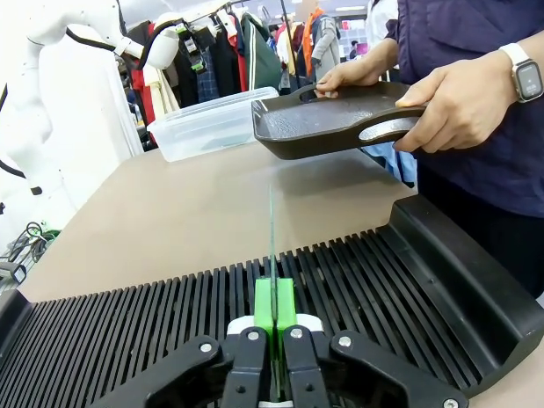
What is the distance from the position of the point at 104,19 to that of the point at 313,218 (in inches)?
32.17

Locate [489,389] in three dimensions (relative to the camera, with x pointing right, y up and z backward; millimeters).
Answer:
(135, -114, -139)

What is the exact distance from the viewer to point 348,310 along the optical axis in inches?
8.64

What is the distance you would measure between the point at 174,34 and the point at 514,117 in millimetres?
786

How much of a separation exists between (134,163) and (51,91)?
130.1 centimetres

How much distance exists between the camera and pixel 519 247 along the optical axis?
0.319 meters

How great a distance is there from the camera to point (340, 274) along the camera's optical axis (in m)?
0.256

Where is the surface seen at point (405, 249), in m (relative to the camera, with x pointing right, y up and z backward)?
(0.116, -0.039, -0.258)

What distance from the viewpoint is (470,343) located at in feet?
0.520

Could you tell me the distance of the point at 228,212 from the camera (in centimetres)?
43.1

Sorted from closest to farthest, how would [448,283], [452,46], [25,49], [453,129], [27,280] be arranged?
[448,283] < [453,129] < [452,46] < [27,280] < [25,49]

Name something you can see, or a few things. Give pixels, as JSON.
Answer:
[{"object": "PCB", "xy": [272, 255]}]

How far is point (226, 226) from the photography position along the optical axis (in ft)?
1.302

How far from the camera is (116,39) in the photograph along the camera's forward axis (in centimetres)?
75.7

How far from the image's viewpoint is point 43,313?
0.908ft

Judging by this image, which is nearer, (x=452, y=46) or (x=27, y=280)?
(x=452, y=46)

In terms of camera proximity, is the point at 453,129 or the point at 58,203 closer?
the point at 453,129

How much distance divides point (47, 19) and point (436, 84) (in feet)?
3.046
